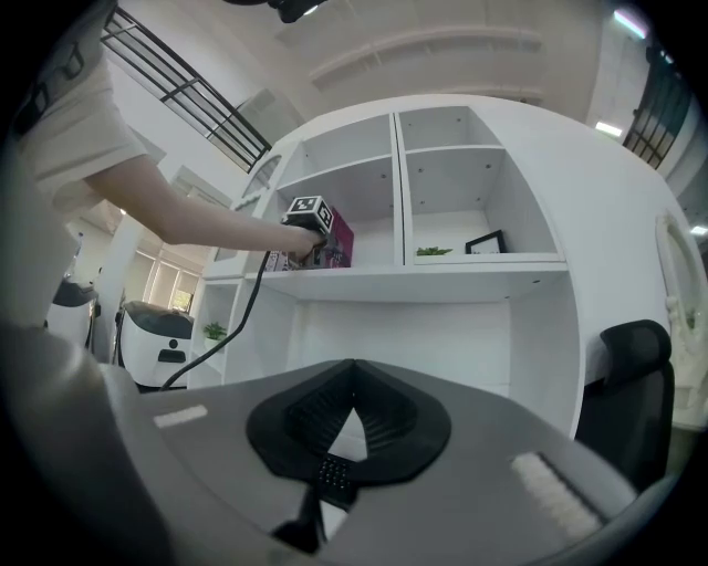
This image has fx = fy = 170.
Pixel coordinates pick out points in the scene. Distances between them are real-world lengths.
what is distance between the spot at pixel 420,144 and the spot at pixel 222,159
210.9 centimetres
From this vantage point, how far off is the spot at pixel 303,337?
57.6 centimetres
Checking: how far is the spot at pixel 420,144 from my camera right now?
53.8 centimetres
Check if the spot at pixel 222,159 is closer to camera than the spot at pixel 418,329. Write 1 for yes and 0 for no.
0
